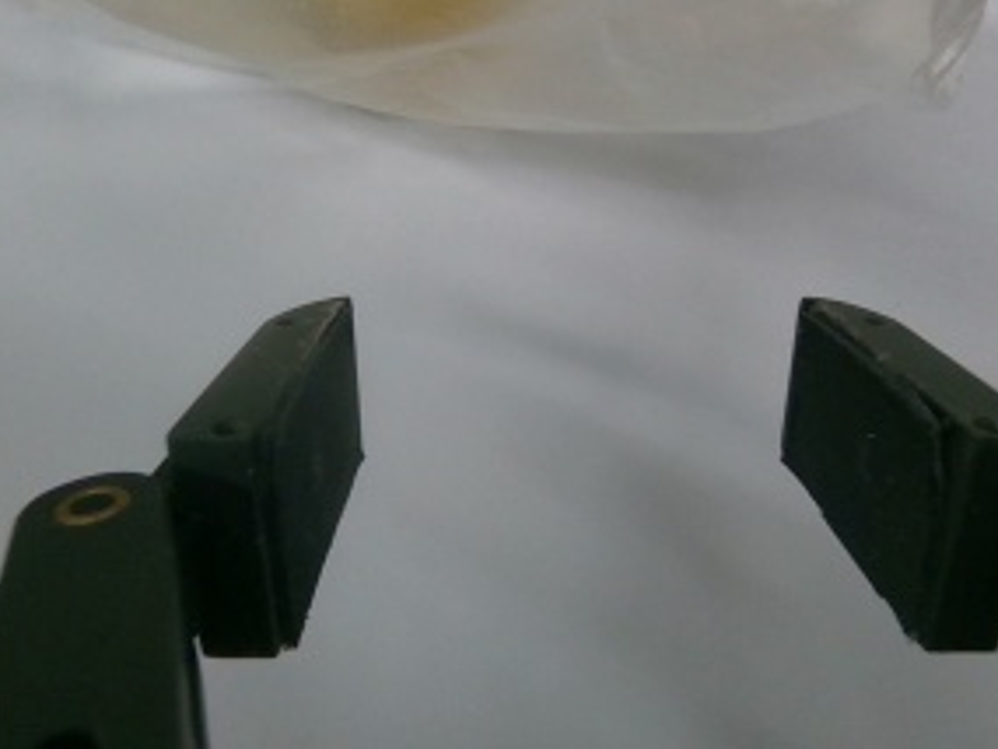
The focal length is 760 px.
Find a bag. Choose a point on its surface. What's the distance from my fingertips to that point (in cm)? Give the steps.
Where the fingertips would meet: at (590, 387), depth ≈ 11.2 cm
Bag: at (491, 15), depth ≈ 21.9 cm
Ahead = object depth − fingertip depth = 21.9 − 11.2 = 10.7 cm
Right of the fingertips ≈ -2.0 cm
Down from the fingertips ≈ -9.9 cm
Straight-line distance = √(ahead² + right² + down²) = √(10.7² + (-2.0)² + (-9.9)²) = 14.7 cm
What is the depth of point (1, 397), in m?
0.18
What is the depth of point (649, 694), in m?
0.12
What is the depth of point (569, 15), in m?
0.21
